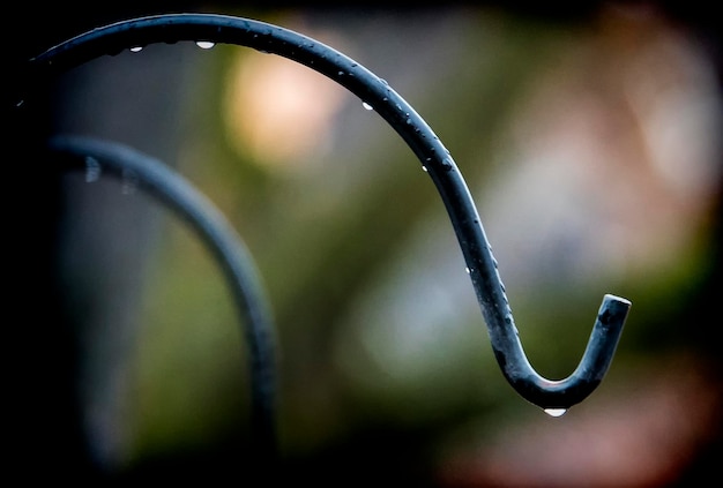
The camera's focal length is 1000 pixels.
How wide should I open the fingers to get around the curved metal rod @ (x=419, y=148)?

Roughly 0.8 centimetres.

